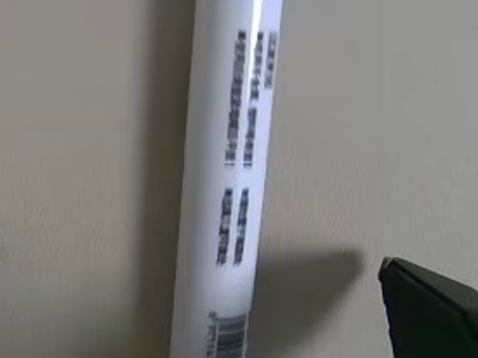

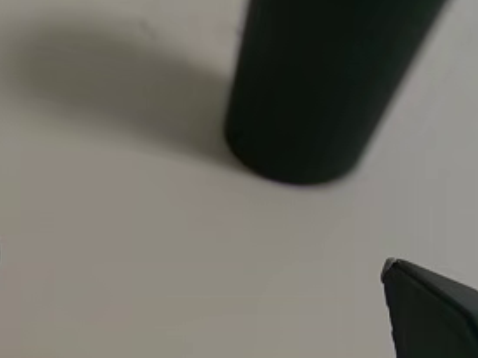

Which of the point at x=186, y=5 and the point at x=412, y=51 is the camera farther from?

the point at x=186, y=5

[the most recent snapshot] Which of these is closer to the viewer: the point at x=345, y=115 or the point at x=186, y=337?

the point at x=186, y=337

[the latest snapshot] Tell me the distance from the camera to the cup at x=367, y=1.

approximately 238 mm

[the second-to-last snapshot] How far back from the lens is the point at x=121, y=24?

approximately 125 mm

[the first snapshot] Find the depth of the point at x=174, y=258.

approximately 135 mm

